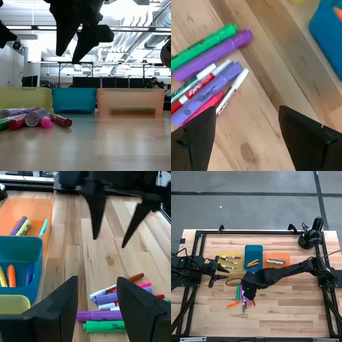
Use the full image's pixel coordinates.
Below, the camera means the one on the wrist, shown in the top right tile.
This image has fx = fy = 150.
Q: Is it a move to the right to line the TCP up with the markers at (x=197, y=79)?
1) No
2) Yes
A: 1
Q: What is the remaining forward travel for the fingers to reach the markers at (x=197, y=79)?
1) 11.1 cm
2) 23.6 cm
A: 1
